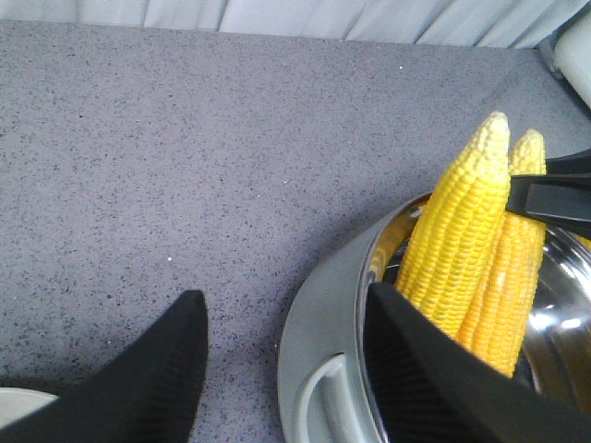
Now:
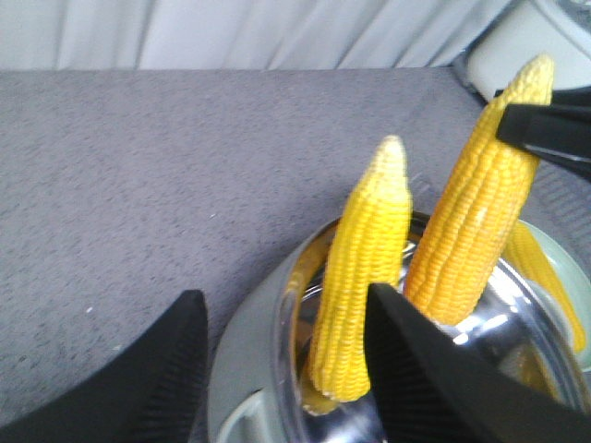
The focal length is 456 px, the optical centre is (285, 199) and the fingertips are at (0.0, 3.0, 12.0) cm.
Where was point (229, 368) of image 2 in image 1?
[304, 331]
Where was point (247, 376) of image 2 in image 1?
[326, 339]
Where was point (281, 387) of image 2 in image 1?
[363, 354]
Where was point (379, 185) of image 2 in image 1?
[478, 164]
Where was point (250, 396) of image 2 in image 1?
[332, 358]
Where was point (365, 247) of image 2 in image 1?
[455, 227]
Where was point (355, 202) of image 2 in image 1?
[451, 179]
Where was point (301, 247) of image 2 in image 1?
[385, 220]
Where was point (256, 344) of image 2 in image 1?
[336, 310]
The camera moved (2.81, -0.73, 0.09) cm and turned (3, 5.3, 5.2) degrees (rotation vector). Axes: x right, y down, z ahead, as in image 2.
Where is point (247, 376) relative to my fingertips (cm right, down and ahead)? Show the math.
Match in image 1: (326, 339)
Lens distortion: small
Without the rotation = (326, 339) rotated by (-3, -5.3, -5.2) degrees = (298, 362)
Parallax in x = 298 - 247 = 51 px
Pixels from centre = 298 - 285 = 13 px
Depth = (focal length * move right - pixels from centre * move ahead) / parallax = (456 * 2.81 - 13 * 0.09) / 51 = (1281.36 - 1.17) / 51 = 1280.19 / 51 = 25.1 cm
Right of the camera = (x - centre x) * depth / focal length = (247 - 285) * 25.1 / 456 = -2.1 cm
Down from the camera = (y - centre y) * depth / focal length = (376 - 199) * 25.1 / 456 = 9.7 cm
Offset = (right, down, depth) - fingertips = (-2.1, 9.7, 25.1) - (0.0, 3.0, 12.0) = (-2.1, 6.7, 13.1) cm
Between the fingers? no
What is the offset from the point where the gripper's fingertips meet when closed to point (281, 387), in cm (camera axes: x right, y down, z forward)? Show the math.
Match in image 1: (363, 354)
Lens distortion: small
Without the rotation = (363, 354) rotated by (-3, -5.3, -5.2) degrees = (336, 373)
Parallax in x = 336 - 281 = 55 px
Pixels from centre = 336 - 285 = 51 px
Depth = (focal length * move right - pixels from centre * move ahead) / parallax = (456 * 2.81 - 51 * 0.09) / 55 = (1281.36 - 4.59) / 55 = 1276.77 / 55 = 23.2 cm
Right of the camera = (x - centre x) * depth / focal length = (281 - 285) * 23.2 / 456 = -0.2 cm
Down from the camera = (y - centre y) * depth / focal length = (387 - 199) * 23.2 / 456 = 9.6 cm
Offset = (right, down, depth) - fingertips = (-0.2, 9.6, 23.2) - (0.0, 3.0, 12.0) = (-0.2, 6.6, 11.2) cm
Between the fingers? no
